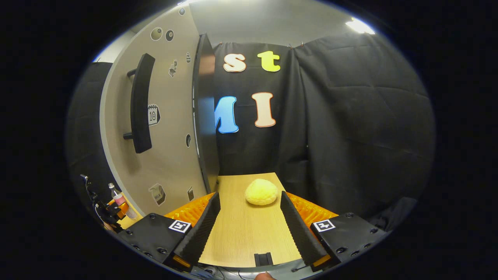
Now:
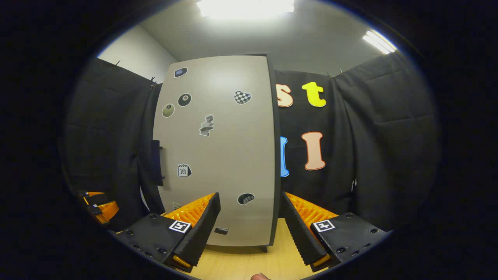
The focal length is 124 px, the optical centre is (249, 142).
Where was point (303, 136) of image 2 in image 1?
[253, 96]
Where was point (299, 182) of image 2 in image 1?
[250, 139]
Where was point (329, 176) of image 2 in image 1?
[282, 135]
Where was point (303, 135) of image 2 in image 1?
[253, 95]
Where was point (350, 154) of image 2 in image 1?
[302, 115]
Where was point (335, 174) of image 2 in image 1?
[288, 133]
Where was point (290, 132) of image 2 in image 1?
[241, 93]
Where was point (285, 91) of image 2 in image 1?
[239, 59]
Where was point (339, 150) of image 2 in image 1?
[291, 110]
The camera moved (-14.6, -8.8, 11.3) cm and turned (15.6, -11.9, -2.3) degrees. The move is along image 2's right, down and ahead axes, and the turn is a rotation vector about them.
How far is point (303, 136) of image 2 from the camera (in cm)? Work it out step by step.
Same point in image 1: (253, 96)
Lens distortion: too large to triangulate
Depth by eye ≈ 80.3 cm
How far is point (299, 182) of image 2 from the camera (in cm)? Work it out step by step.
Same point in image 1: (250, 139)
Lens distortion: too large to triangulate
Depth by eye ≈ 76.0 cm
